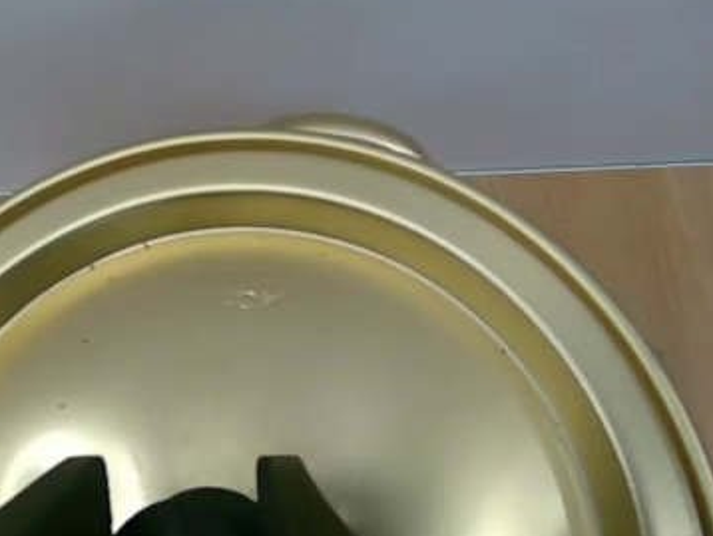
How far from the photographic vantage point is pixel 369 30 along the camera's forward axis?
200 mm

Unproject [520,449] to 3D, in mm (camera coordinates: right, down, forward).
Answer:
(28, 32, 138)

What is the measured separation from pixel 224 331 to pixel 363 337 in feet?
0.086

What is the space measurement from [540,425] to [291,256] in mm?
54

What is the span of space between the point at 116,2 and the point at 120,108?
0.162 feet

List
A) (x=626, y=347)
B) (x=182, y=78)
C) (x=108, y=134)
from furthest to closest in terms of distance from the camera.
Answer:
(x=108, y=134), (x=182, y=78), (x=626, y=347)

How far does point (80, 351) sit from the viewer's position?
143 mm

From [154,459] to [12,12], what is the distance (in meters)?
0.112

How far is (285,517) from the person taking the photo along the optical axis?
95 mm

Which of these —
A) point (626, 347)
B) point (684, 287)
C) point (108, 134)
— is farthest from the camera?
point (684, 287)

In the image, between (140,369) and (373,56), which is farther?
(373,56)

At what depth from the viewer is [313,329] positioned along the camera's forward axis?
0.476 ft

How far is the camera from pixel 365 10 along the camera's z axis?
0.192 m

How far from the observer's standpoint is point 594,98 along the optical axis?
246 mm

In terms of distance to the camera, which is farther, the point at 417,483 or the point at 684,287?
the point at 684,287

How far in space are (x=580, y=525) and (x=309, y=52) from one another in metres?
0.134

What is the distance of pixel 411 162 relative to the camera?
0.468 feet

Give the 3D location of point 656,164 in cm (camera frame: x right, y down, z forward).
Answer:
(10.8, -3.7, 29.6)

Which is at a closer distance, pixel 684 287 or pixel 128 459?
pixel 128 459

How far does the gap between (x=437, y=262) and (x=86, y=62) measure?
115mm

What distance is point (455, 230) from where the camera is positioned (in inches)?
5.54

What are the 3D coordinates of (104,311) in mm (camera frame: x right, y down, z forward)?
(-48, 8, 145)

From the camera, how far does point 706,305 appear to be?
10.99 inches
